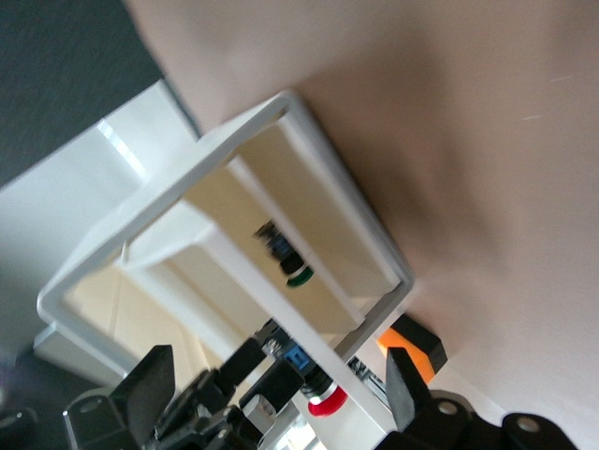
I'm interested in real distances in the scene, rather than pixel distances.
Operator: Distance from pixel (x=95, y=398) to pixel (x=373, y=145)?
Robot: approx. 0.278 m
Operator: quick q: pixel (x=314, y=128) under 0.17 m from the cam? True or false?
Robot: false
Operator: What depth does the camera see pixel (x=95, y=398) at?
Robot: approx. 0.107 m
